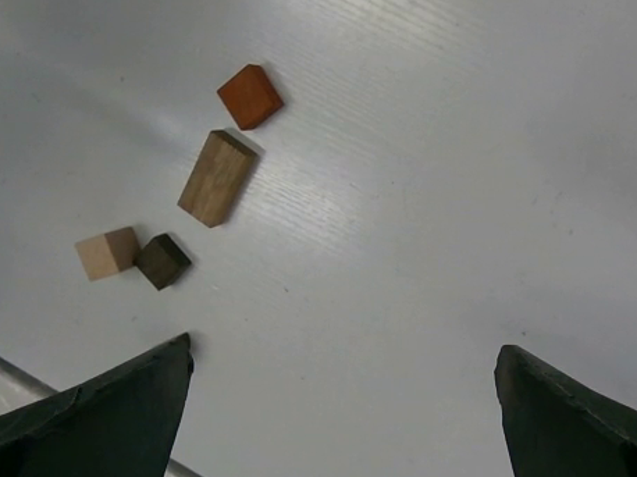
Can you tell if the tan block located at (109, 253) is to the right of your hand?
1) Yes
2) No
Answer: 2
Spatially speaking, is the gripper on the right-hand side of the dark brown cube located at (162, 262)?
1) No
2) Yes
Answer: 2
